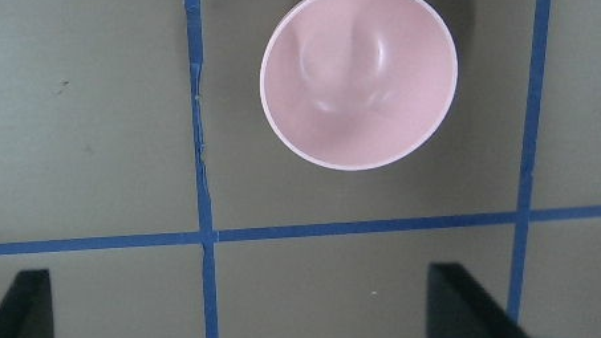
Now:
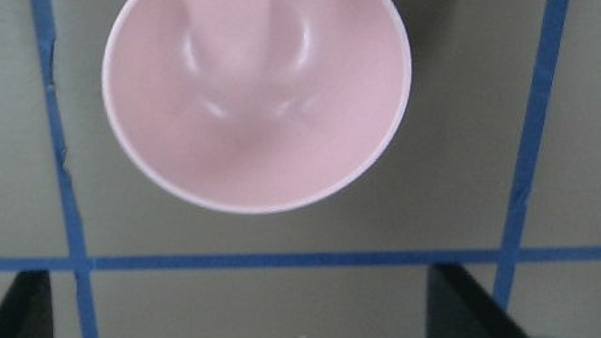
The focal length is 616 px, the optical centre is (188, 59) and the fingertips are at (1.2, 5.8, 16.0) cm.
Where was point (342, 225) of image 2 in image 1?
[404, 196]
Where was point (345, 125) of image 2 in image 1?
[411, 111]
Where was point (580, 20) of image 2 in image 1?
[556, 40]
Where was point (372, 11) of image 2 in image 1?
[429, 30]
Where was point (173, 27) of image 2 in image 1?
[290, 50]
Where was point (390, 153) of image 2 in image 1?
[442, 129]
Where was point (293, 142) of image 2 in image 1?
[373, 125]
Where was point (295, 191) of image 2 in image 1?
[381, 155]
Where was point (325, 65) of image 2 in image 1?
[394, 71]
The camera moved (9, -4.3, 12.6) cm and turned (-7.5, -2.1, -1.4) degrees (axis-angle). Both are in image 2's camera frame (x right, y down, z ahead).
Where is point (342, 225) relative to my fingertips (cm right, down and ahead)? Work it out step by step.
Match in image 1: (404, 196)
Lens distortion: small
With the camera's turn undone = (404, 196) rotated by (7.5, 2.1, 1.4) degrees = (422, 120)
Shift in y = 120 - 225 = -105 px
Pixels from centre = 120 - 59 = 61 px
Depth = (focal length * move down - pixels from centre * move ahead) / shift = (616 * (-4.3) - 61 * 12.6) / (-105) = (-2648.8 - 768.6) / (-105) = -3417.4 / (-105) = 32.5 cm
Right of the camera = (x - centre x) * depth / focal length = (342 - 188) * 32.5 / 616 = 8.1 cm
Down from the camera = (y - centre y) * depth / focal length = (225 - 59) * 32.5 / 616 = 8.8 cm
Offset = (right, down, depth) - fingertips = (8.1, 8.8, 32.5) - (1.2, 5.8, 16.0) = (6.9, 3.0, 16.5) cm
Would closing now pinch that exact spot? no
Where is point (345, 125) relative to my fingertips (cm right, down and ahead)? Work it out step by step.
Match in image 1: (411, 111)
Lens distortion: small
With the camera's turn undone = (411, 111) rotated by (7.5, 2.1, 1.4) degrees = (436, 36)
Shift in x = 436 - 345 = 91 px
Pixels from centre = 436 - 188 = 248 px
Depth = (focal length * move right - pixels from centre * move ahead) / shift = (616 * 9 - 248 * 12.6) / 91 = (5544 - 3124.8) / 91 = 2419.2 / 91 = 26.6 cm
Right of the camera = (x - centre x) * depth / focal length = (345 - 188) * 26.6 / 616 = 6.8 cm
Down from the camera = (y - centre y) * depth / focal length = (125 - 59) * 26.6 / 616 = 2.9 cm
Offset = (right, down, depth) - fingertips = (6.8, 2.9, 26.6) - (1.2, 5.8, 16.0) = (5.6, -2.9, 10.6) cm
Would closing now pinch that exact spot? no
